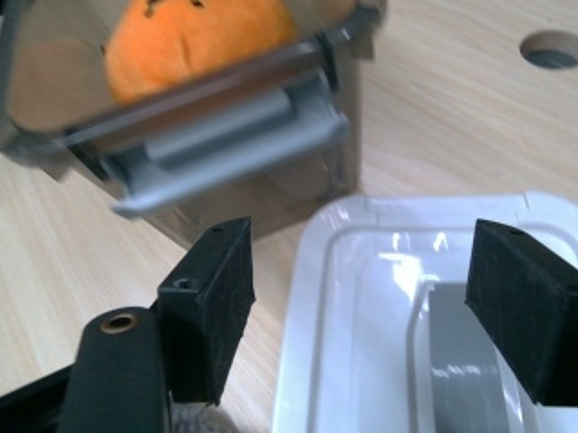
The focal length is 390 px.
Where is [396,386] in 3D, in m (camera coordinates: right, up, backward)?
(0.053, -0.084, -0.189)

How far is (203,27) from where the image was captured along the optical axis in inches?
8.20

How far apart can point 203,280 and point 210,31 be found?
176mm

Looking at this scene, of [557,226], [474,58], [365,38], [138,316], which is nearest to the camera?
[138,316]

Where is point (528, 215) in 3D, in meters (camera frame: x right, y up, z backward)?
(0.135, 0.001, -0.210)

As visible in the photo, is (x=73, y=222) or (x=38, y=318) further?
(x=73, y=222)

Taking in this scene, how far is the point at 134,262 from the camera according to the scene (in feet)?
0.880

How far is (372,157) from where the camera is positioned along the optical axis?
0.268 metres

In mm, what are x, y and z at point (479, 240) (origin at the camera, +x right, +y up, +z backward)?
(47, -6, -93)

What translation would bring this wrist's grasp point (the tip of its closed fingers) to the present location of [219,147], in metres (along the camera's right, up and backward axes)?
(-0.045, 0.035, -0.042)

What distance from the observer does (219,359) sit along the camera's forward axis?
0.249ft

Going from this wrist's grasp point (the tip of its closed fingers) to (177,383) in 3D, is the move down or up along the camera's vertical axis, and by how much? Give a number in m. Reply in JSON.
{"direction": "down", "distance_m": 0.022}

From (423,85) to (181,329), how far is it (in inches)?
11.17

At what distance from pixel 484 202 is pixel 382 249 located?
0.218ft

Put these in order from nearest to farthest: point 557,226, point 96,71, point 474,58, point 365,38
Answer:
point 365,38 < point 557,226 < point 96,71 < point 474,58

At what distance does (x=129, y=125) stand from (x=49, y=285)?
0.187 meters

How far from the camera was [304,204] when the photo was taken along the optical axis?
238mm

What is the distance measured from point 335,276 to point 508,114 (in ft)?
0.554

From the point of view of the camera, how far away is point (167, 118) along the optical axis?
0.473ft

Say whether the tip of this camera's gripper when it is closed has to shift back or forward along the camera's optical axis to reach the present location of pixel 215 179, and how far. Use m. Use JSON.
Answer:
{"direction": "forward", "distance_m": 0.031}

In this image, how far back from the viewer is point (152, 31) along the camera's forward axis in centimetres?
21.1

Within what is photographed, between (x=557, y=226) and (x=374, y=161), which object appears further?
(x=374, y=161)

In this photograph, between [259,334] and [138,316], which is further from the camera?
[259,334]

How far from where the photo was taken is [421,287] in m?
0.212

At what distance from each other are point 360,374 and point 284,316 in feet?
0.172

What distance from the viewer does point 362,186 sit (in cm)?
25.9

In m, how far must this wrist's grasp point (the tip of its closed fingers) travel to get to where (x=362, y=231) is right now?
0.129
